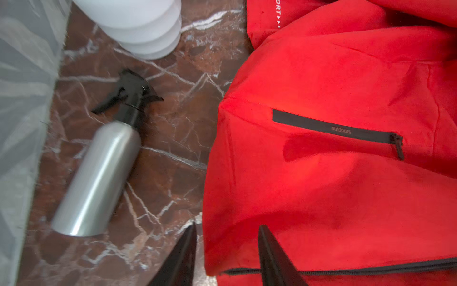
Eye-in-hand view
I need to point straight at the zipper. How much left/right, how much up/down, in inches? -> Approximately 5.8 inches to the right and 3.8 inches down.
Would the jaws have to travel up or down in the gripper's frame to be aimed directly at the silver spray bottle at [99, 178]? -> In the gripper's own frame, pointing straight at the silver spray bottle at [99, 178] requires the gripper to move down.
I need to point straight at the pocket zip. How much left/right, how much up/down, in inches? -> Approximately 5.7 inches to the right and 0.3 inches up.
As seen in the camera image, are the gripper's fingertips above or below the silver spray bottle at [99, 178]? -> In the camera image, the gripper's fingertips are below the silver spray bottle at [99, 178].
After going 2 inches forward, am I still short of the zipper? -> No.
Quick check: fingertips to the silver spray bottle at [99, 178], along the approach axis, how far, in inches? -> That'd be 3.1 inches.
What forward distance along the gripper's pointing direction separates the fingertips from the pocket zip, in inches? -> Around 5.3 inches forward.
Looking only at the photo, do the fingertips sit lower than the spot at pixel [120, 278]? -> No.
